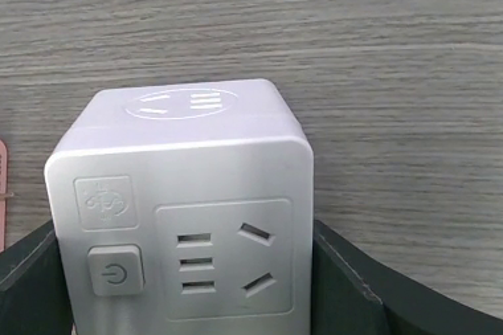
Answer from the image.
Am I, at my fingertips, closer than 6 cm to the white cube socket? (Y/N)
Y

